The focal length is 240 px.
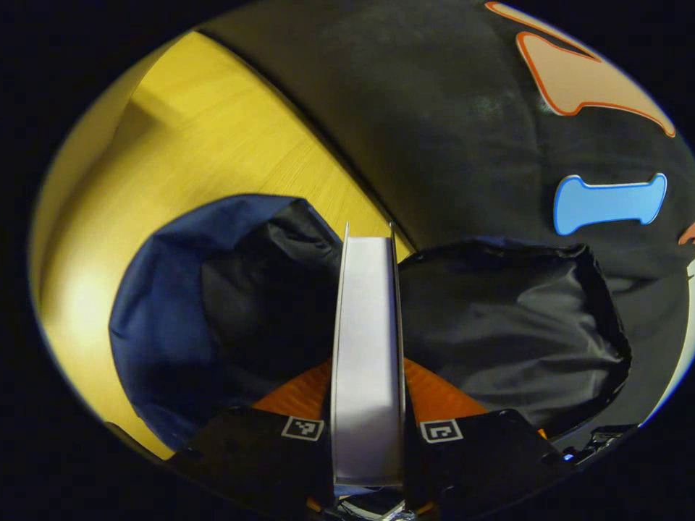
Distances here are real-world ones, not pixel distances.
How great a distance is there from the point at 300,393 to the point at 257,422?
31mm

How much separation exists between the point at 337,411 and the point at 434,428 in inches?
1.72

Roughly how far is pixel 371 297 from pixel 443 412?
73 millimetres

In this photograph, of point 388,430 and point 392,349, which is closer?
point 388,430

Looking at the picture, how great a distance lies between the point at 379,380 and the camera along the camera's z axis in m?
0.089

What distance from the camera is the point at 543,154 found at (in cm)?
17.9

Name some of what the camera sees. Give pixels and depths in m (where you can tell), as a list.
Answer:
- black cloth wall [446, 123]
- yellow table [214, 137]
- schoolbag [200, 304]
- book [366, 347]: 0.100 m

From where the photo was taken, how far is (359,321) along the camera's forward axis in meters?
0.111

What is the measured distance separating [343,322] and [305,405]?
5.0 centimetres

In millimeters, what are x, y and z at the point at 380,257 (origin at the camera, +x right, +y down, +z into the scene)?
(20, -2, 137)

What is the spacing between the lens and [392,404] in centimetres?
8.0

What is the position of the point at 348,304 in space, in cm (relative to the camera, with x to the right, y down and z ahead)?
(0.0, 2.6, 11.8)

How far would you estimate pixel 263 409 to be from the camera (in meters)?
0.071

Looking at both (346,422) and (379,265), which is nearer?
(346,422)

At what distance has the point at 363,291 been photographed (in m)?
0.122

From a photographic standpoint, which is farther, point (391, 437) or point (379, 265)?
point (379, 265)

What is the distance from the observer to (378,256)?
0.138 metres

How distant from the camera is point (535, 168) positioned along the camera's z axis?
0.655 ft
